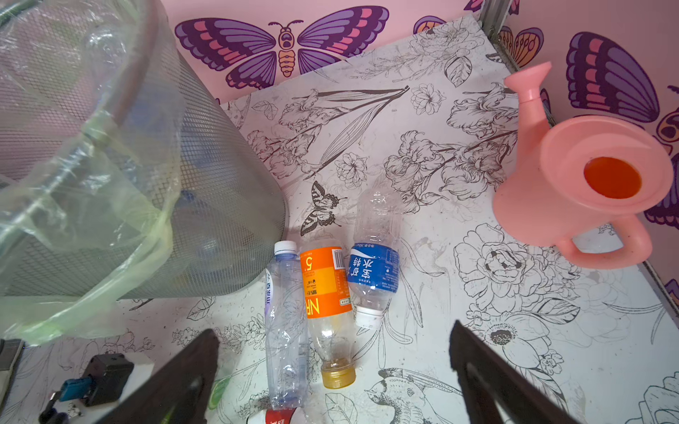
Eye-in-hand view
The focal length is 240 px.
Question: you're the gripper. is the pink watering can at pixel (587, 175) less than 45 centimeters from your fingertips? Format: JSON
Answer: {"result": true}

